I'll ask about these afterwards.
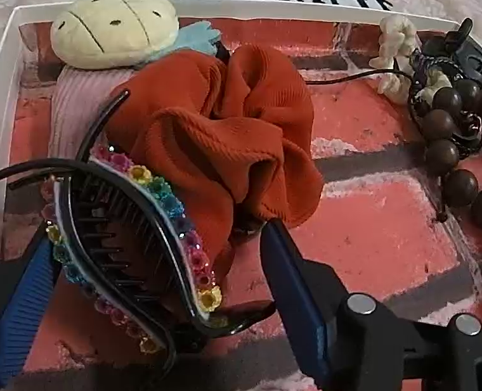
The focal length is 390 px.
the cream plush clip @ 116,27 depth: 0.14 meters
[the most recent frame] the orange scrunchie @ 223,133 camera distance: 0.12 meters
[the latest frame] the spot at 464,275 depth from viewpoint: 0.16 meters
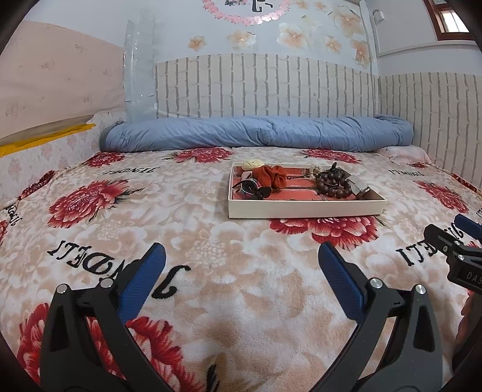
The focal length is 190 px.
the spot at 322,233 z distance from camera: 0.28 meters
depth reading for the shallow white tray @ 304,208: 0.30 meters
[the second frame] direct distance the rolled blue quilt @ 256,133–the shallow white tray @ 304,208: 0.66 meters
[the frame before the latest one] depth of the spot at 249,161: 0.12 meters
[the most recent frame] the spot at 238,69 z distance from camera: 1.11 meters
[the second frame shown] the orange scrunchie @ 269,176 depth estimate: 0.39 meters
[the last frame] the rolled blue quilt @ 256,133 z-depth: 0.88 meters
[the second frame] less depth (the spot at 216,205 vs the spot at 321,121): the spot at 216,205
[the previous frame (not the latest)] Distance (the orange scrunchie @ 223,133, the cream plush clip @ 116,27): 0.07 meters
